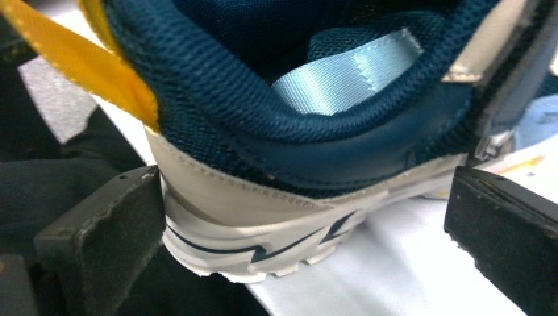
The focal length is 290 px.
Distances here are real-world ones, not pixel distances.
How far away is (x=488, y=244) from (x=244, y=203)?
0.066 m

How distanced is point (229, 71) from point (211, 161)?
25mm

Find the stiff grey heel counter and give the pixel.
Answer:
(224, 198)

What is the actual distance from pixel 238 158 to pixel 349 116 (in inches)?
1.19

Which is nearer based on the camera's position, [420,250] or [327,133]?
[327,133]

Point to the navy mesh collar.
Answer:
(277, 124)

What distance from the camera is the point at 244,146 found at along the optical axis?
0.070m

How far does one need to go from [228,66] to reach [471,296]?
0.149 m

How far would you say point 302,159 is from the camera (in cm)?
7.6

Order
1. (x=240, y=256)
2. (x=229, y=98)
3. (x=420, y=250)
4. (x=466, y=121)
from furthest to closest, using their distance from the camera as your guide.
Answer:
(x=420, y=250) → (x=240, y=256) → (x=466, y=121) → (x=229, y=98)

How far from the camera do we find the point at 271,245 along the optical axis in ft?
0.387

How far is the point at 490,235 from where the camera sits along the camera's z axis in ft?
0.224

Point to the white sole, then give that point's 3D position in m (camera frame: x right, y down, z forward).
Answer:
(263,250), at (-0.006, 0.040, 0.122)

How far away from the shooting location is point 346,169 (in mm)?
83

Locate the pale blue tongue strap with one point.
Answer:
(345, 75)

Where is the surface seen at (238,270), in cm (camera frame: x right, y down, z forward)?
(-1.8, 5.2, 13.2)

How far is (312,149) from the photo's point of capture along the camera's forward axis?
74 millimetres

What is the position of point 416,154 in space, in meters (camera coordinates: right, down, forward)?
(0.043, -0.001, 0.089)

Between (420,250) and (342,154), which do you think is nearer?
(342,154)

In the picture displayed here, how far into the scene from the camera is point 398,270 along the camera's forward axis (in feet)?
0.462

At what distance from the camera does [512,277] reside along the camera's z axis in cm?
6.4
